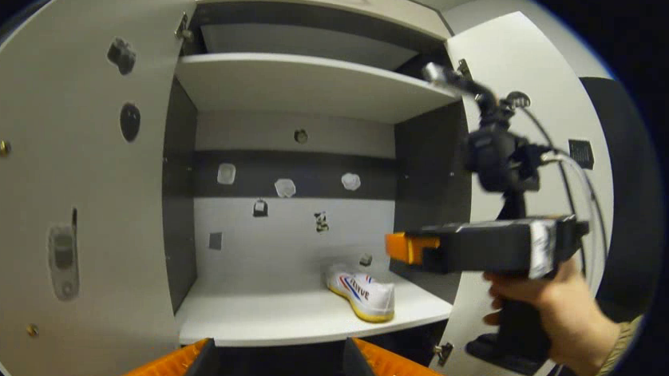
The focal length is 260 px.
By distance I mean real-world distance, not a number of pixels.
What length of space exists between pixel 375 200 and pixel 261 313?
1.238ft

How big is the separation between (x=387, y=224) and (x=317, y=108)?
0.341m

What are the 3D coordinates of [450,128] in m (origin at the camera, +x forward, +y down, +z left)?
(0.438, -0.134, -0.221)

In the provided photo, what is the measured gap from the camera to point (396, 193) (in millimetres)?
614

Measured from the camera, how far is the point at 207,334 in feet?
0.871

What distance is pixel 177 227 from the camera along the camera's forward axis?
36.0 cm

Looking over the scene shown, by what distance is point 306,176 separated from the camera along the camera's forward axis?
554mm

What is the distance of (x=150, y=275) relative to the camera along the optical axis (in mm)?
191

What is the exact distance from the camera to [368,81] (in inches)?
15.41

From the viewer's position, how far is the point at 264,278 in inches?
20.51

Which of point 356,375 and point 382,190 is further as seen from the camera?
point 382,190

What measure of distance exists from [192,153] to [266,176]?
0.546 feet

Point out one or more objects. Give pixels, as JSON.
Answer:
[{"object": "open shoe cabinet", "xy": [297, 315]}]

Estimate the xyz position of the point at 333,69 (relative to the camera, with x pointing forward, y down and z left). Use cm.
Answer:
(35.4, -20.5, -0.8)

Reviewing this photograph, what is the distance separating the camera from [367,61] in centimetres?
58.4

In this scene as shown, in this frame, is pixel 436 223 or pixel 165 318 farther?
pixel 436 223

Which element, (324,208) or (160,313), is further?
(324,208)

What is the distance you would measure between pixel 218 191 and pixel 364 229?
1.131 ft
